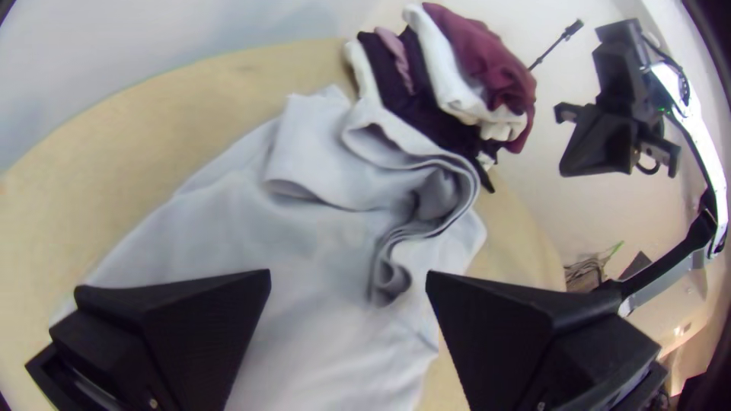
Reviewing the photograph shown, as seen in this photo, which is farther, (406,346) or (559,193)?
(559,193)

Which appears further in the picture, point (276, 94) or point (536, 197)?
point (536, 197)

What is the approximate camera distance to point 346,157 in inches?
7.48

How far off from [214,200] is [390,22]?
809 mm

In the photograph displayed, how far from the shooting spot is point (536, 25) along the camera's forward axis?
2.106 feet

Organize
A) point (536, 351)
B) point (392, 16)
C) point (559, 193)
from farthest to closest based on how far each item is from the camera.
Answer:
point (559, 193) > point (392, 16) > point (536, 351)

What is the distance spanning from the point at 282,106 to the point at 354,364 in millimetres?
237

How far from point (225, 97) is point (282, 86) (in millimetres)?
73

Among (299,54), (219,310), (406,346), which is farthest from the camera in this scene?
(299,54)

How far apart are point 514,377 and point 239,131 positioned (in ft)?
0.763

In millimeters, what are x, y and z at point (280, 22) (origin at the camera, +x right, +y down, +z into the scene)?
(-122, -347, 382)

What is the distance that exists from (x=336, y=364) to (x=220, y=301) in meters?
0.104

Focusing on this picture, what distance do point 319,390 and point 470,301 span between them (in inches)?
4.29

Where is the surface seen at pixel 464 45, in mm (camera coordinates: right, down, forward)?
(140, -196, 243)

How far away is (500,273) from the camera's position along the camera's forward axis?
29.9 cm

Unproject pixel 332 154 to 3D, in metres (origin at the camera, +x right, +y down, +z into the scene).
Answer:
(-0.011, -0.041, 0.189)

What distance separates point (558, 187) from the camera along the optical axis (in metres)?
1.079

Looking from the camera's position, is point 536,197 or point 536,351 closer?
point 536,351

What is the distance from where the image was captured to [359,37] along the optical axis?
0.334m

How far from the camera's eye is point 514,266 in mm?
331

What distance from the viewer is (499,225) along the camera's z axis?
14.33 inches

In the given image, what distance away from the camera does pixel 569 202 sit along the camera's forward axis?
3.717 feet

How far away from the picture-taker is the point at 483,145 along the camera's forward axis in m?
0.385
